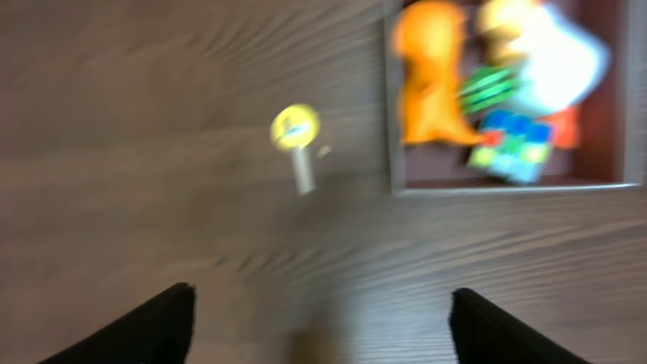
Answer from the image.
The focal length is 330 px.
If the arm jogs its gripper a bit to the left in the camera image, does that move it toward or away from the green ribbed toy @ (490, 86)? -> away from
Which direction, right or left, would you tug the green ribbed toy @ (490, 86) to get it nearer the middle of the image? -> left
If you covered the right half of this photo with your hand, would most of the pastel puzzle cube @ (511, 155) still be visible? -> no
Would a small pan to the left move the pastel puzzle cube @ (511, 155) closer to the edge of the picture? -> yes
